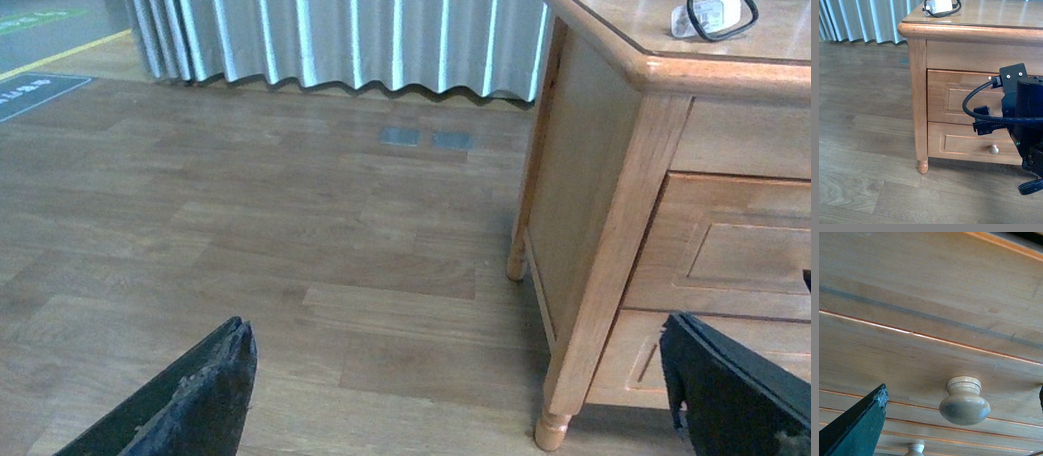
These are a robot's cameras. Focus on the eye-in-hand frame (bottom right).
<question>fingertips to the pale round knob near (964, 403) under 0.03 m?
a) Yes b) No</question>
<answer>a</answer>
